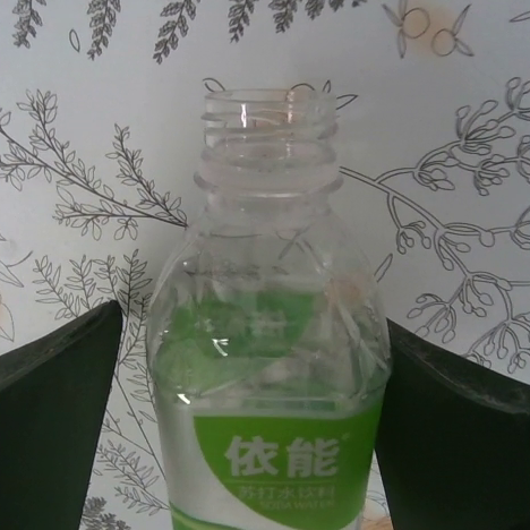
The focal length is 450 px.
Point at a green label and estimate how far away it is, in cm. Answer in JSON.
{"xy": [298, 472], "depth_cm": 10.3}
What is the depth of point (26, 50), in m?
0.119
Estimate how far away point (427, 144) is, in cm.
12.4
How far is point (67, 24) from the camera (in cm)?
11.6
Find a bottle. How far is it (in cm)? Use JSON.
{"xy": [267, 349], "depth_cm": 9.6}
